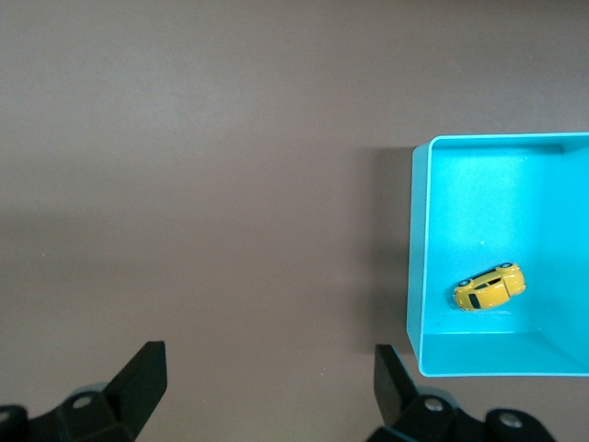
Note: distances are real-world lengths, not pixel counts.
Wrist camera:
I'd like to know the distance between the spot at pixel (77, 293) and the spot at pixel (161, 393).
The spot at pixel (161, 393) lies at a distance from the spot at pixel (77, 293) of about 0.540 meters.
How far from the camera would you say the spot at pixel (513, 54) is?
The spot at pixel (513, 54) has a depth from the camera of 0.502 meters.
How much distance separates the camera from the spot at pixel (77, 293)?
Relative to the camera, the spot at pixel (77, 293) sits at a depth of 0.586 meters.
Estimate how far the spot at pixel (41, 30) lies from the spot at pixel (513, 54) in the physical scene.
The direct distance between the spot at pixel (513, 54) and the spot at pixel (41, 30) works out to 0.683 meters.
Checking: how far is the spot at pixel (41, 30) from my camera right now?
The picture puts the spot at pixel (41, 30) at a depth of 0.518 meters.
